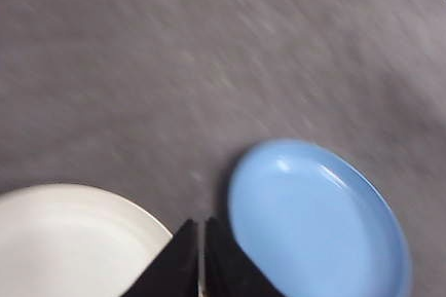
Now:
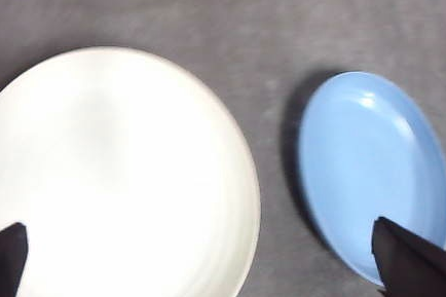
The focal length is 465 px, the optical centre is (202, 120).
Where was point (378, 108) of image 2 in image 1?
[306, 169]
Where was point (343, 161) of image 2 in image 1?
[284, 225]
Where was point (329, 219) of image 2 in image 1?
[282, 283]
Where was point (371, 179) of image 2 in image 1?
[317, 234]
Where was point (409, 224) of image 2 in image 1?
[367, 266]
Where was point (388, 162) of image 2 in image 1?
[330, 214]
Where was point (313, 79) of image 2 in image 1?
[238, 160]
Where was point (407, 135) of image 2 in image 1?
[341, 184]
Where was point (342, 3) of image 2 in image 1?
[249, 90]
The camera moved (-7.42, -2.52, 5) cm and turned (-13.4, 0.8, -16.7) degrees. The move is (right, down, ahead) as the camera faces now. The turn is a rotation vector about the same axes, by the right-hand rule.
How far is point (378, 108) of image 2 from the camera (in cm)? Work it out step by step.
Match in image 1: (306, 169)
Lens distortion: small
Corrected for the turn = (306, 169) rotated by (13.4, -0.8, 16.7) degrees = (296, 88)
Disparity in x = 296 - 378 = -82 px
Pixels from centre = 296 - 202 = 94 px
Depth = (focal length · move right - pixels from centre · move ahead) / disparity = (465 · (-7.42) - 94 · 5) / (-82) = (-3450.3 - 470) / (-82) = -3920.3 / (-82) = 47.8 cm
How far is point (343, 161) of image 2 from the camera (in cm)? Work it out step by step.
Match in image 1: (284, 225)
Lens distortion: small
Corrected for the turn = (284, 225) rotated by (13.4, -0.8, 16.7) degrees = (258, 133)
Disparity in x = 258 - 343 = -85 px
Pixels from centre = 258 - 202 = 56 px
Depth = (focal length · move right - pixels from centre · move ahead) / disparity = (465 · (-7.42) - 56 · 5) / (-85) = (-3450.3 - 280) / (-85) = -3730.3 / (-85) = 43.9 cm
